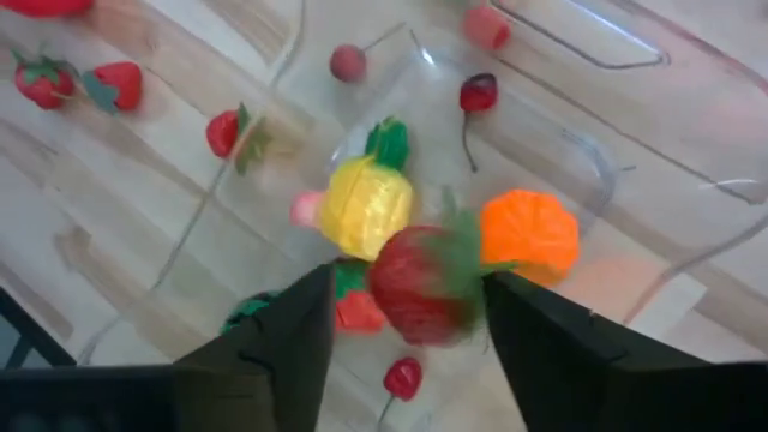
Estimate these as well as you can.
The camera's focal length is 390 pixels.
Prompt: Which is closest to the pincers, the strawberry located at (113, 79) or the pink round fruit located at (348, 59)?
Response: The pink round fruit.

